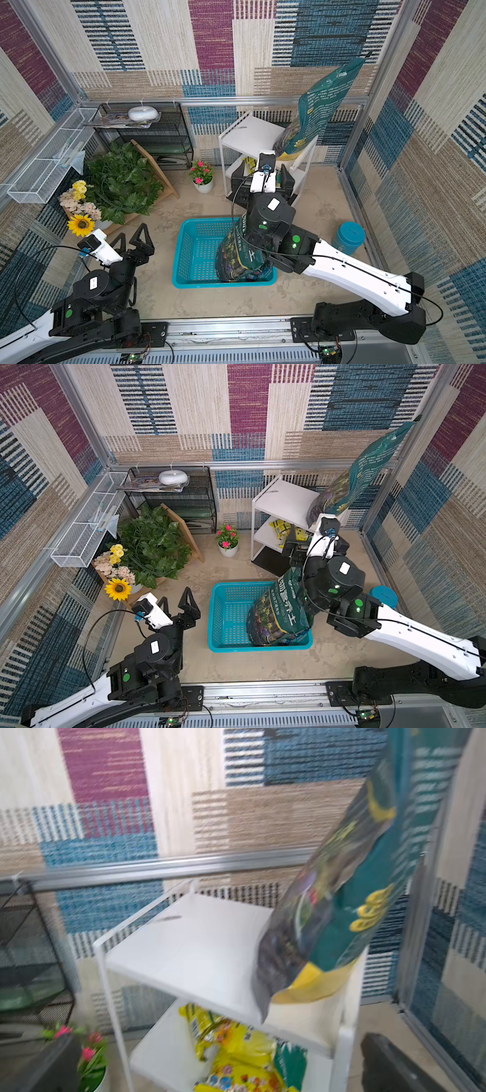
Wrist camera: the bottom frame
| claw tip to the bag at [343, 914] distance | 5.1 inches |
